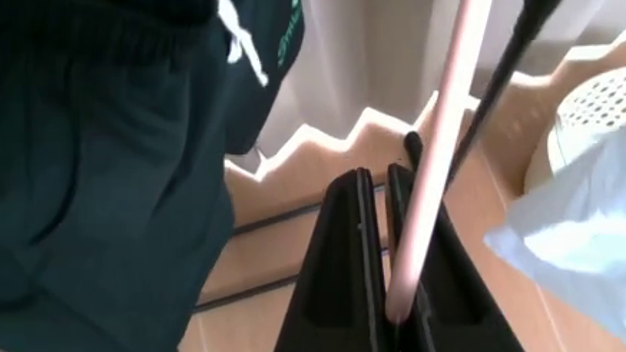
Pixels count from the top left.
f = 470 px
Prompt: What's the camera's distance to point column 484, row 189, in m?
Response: 1.200 m.

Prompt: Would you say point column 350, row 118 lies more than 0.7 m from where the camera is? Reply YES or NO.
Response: YES.

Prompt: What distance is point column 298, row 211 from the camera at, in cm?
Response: 122.5 cm.

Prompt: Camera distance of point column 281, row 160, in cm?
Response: 129.0 cm.

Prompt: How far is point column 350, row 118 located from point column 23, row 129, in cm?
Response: 98.2 cm.

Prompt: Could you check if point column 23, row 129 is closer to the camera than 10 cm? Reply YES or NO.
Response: NO.

